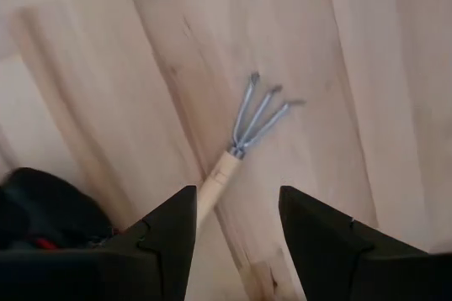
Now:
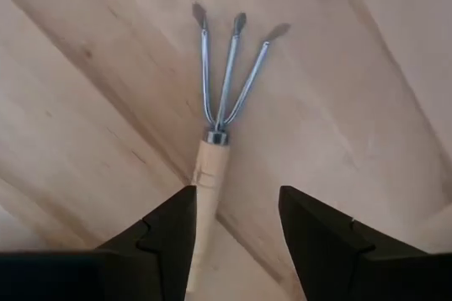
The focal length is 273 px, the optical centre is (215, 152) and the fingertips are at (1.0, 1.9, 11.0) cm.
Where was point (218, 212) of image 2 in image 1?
[217, 205]
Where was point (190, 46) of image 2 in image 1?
[239, 89]
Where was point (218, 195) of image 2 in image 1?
[222, 191]
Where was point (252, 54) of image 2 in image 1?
[276, 107]
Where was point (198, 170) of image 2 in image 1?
[216, 169]
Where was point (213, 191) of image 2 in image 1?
[221, 186]
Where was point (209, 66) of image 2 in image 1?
[246, 106]
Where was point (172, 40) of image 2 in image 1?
[230, 82]
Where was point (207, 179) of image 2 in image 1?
[221, 177]
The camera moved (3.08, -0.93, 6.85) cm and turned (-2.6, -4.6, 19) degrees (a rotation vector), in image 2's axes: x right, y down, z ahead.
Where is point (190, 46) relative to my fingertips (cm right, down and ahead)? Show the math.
In image 1: (239, 89)
Lens distortion: small
Without the rotation = (239, 89) rotated by (2.6, 4.6, -19) degrees = (237, 67)
Disparity in x = 237 - 190 = 47 px
Pixels from centre = 237 - 215 = 22 px
Depth = (focal length * move right - pixels from centre * move ahead) / disparity = (273 * 3.08 - 22 * 6.85) / 47 = (840.84 - 150.7) / 47 = 690.14 / 47 = 14.7 cm
Right of the camera = (x - centre x) * depth / focal length = (190 - 215) * 14.7 / 273 = -1.3 cm
Down from the camera = (y - centre y) * depth / focal length = (46 - 152) * 14.7 / 273 = -5.7 cm
From the fingertips = (right, down, depth) - fingertips = (-1.3, -5.7, 14.7) - (1.0, 1.9, 11.0) = (-2.3, -7.6, 3.7) cm
Between the fingers? no
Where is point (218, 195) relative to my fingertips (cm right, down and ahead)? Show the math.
In image 1: (222, 191)
Lens distortion: small
Without the rotation = (222, 191) rotated by (2.6, 4.6, -19) degrees = (254, 171)
Disparity in x = 254 - 218 = 36 px
Pixels from centre = 254 - 215 = 39 px
Depth = (focal length * move right - pixels from centre * move ahead) / disparity = (273 * 3.08 - 39 * 6.85) / 36 = (840.84 - 267.15) / 36 = 573.69 / 36 = 15.9 cm
Right of the camera = (x - centre x) * depth / focal length = (218 - 215) * 15.9 / 273 = 0.2 cm
Down from the camera = (y - centre y) * depth / focal length = (195 - 152) * 15.9 / 273 = 2.5 cm
From the fingertips = (right, down, depth) - fingertips = (0.2, 2.5, 15.9) - (1.0, 1.9, 11.0) = (-0.8, 0.6, 4.9) cm
Between the fingers? no
